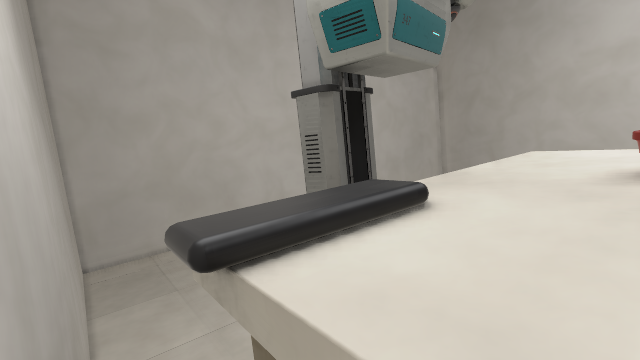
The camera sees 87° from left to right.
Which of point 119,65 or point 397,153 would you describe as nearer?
point 119,65

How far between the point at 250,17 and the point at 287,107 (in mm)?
889

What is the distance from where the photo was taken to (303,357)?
16.2 cm

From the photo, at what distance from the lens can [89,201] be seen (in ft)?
8.084

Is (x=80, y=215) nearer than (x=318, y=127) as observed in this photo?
No

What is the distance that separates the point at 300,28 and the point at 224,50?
98.19 inches

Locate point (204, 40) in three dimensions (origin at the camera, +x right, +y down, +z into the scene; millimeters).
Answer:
(-998, -1206, 2900)

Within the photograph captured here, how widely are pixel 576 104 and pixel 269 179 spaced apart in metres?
3.369

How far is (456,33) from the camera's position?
14.891 feet

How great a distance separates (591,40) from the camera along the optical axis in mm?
3422

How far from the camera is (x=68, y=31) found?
2.348 m

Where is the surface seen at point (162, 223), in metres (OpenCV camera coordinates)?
(-1.299, 0.359, 2.766)

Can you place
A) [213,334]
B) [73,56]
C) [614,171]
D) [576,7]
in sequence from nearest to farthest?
[614,171], [213,334], [73,56], [576,7]

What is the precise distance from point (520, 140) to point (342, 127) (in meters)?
4.103

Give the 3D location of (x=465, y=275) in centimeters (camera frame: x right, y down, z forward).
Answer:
(8.0, 5.2, 18.3)

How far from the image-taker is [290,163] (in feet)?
11.377

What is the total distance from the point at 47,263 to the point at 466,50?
16.125 feet

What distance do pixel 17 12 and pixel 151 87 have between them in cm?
144.9

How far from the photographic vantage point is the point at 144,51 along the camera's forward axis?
2.632 meters

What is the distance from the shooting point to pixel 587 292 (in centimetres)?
15.4

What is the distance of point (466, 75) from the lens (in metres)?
4.521

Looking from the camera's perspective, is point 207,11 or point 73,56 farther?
point 207,11

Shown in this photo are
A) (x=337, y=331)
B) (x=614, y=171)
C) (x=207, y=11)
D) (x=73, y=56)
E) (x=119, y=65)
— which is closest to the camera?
(x=337, y=331)
